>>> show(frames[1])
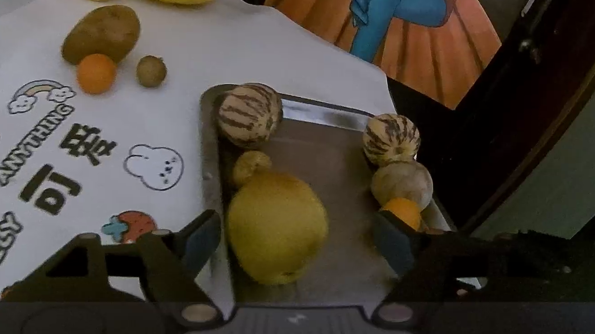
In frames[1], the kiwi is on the left.
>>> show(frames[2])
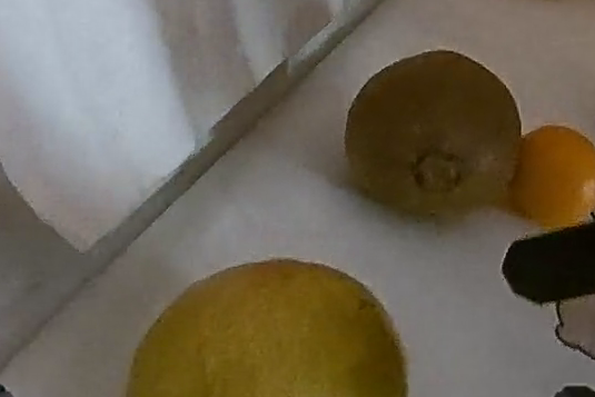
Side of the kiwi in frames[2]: right.
